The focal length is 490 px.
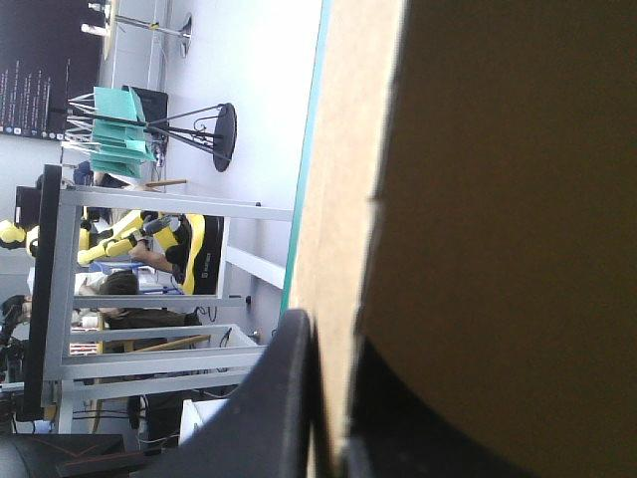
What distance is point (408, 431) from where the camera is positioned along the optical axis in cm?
6.8

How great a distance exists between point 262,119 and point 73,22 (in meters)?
2.679

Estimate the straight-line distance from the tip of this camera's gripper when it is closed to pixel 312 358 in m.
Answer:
0.021

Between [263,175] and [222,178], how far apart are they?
0.705m

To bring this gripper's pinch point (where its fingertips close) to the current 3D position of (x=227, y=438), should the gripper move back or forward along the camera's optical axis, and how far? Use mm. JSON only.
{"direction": "back", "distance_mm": 53}

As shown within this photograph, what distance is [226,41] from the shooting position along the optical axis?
3998 mm

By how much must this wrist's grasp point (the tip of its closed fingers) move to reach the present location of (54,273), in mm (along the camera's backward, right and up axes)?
(-1408, -802, -149)

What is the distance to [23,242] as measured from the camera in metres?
3.463

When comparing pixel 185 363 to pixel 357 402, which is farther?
pixel 185 363

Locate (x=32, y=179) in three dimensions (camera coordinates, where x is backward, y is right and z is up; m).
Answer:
(-4.557, -2.586, 0.320)

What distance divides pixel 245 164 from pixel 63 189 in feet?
6.382

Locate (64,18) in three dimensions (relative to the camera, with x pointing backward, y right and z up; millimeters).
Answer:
(-4656, -2343, 1839)

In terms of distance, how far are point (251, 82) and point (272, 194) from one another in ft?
3.103

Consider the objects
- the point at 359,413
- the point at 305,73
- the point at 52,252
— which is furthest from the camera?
the point at 305,73

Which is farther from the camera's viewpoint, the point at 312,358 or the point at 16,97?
the point at 16,97

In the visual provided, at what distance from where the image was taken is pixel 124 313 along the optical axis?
3397 mm

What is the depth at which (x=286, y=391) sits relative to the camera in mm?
80

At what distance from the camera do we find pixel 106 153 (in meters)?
3.295

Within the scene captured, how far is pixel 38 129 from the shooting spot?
180.56 inches

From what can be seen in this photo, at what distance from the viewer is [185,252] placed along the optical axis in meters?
3.448

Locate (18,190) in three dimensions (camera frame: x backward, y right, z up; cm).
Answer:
(-440.5, -262.2, 21.2)

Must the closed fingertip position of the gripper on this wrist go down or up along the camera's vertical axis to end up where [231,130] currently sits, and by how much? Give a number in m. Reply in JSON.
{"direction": "up", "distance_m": 0.652}

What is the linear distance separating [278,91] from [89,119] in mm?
1283

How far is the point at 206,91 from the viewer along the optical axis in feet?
13.987

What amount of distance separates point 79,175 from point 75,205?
8.293 feet

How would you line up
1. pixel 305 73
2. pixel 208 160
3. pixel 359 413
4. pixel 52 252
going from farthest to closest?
pixel 208 160, pixel 305 73, pixel 52 252, pixel 359 413

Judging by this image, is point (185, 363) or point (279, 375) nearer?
point (279, 375)
